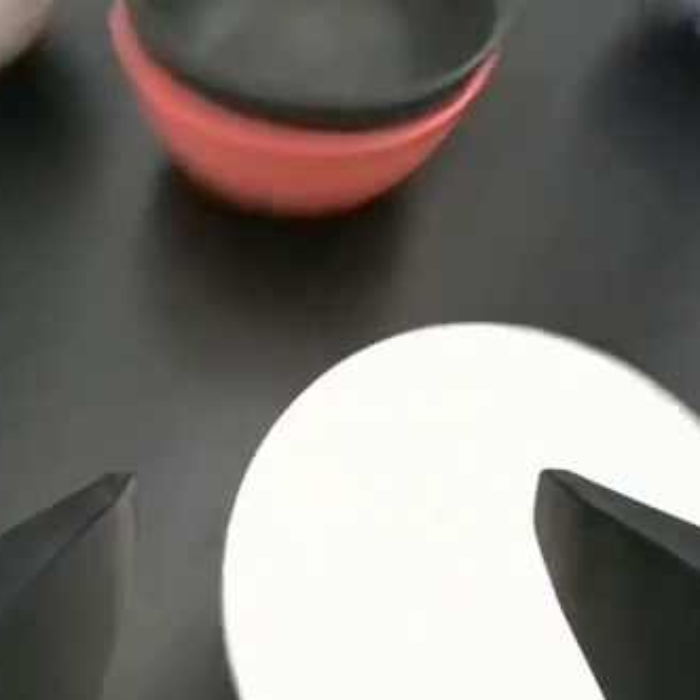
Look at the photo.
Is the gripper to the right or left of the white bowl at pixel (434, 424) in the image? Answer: left
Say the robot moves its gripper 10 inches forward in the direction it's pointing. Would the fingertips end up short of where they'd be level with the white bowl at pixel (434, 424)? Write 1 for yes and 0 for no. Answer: 0
